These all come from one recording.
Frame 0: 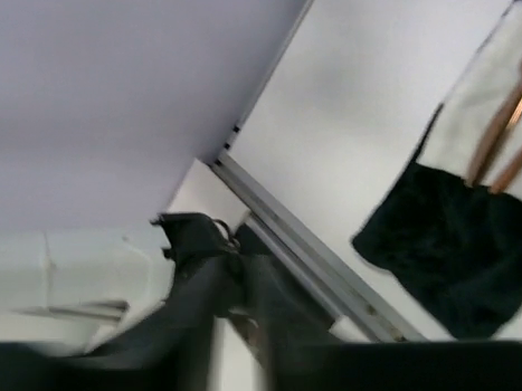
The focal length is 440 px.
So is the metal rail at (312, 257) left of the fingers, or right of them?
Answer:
right
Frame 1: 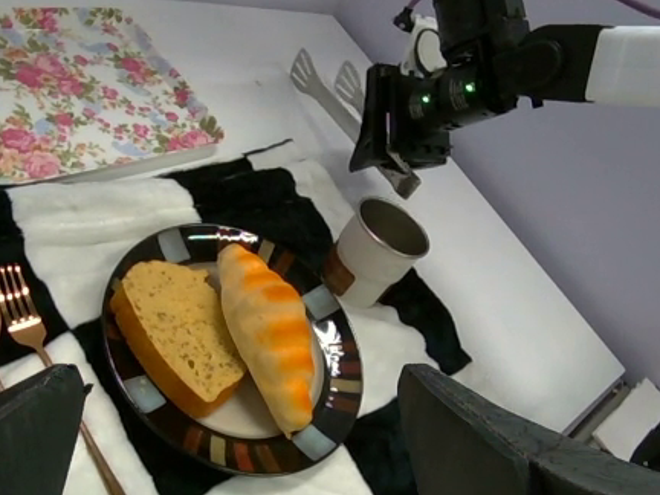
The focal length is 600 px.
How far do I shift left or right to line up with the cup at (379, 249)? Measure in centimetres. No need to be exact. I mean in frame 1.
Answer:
11 centimetres right
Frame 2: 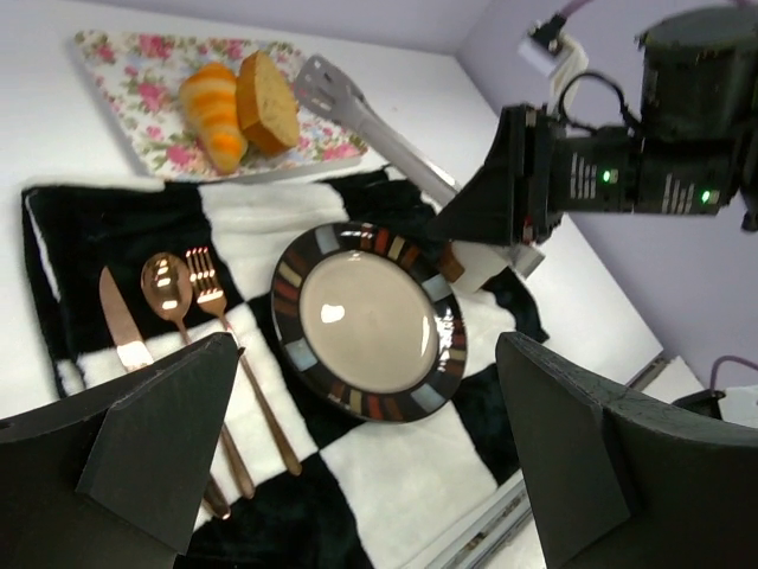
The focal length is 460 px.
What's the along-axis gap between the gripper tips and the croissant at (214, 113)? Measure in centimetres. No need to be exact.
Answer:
approximately 37 centimetres
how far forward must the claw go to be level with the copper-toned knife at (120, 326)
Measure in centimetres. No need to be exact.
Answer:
approximately 12 centimetres
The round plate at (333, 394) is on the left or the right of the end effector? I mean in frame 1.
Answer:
right
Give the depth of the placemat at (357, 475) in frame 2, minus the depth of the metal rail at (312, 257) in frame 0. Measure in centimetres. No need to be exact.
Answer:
-8 centimetres
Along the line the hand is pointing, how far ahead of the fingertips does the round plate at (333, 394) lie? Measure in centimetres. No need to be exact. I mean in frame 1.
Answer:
approximately 17 centimetres
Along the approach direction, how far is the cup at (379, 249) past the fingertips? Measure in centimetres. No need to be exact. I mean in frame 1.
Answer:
approximately 29 centimetres
